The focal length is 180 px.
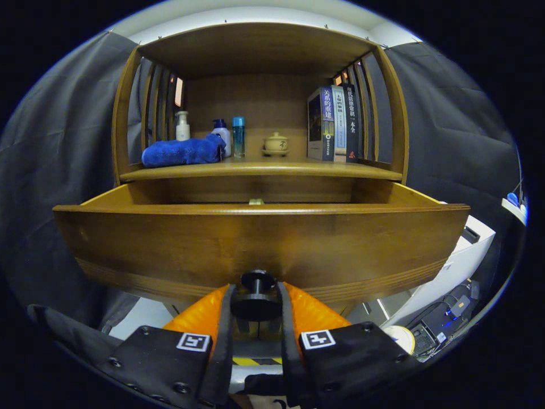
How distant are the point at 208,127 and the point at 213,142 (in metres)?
0.285

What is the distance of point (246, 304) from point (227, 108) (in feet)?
2.185

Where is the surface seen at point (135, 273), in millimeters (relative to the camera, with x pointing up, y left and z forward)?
(-83, 141, 137)

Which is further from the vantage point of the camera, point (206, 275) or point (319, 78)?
point (319, 78)

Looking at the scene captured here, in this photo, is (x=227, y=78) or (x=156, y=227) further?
(x=227, y=78)

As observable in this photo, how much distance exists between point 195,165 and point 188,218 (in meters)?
0.243

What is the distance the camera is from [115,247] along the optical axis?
126 mm

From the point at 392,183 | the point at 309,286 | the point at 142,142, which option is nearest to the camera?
the point at 309,286

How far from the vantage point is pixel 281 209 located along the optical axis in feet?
0.413

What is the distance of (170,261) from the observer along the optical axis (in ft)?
0.437

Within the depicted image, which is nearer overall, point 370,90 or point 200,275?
point 200,275

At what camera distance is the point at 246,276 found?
0.133 meters

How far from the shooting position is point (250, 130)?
58.9 centimetres

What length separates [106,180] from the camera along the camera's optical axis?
2.140 feet

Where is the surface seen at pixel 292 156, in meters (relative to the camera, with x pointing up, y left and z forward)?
(0.189, -0.071, 0.608)

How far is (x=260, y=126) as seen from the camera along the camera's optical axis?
0.586m

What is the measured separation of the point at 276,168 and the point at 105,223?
0.814 ft

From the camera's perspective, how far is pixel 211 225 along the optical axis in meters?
0.124

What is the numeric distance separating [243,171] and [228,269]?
0.190 meters

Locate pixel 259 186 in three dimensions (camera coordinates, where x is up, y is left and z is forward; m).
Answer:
(0.051, 0.031, 0.450)

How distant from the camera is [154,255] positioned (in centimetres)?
13.1

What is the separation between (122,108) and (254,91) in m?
0.465

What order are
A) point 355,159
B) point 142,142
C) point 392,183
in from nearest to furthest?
point 392,183
point 142,142
point 355,159
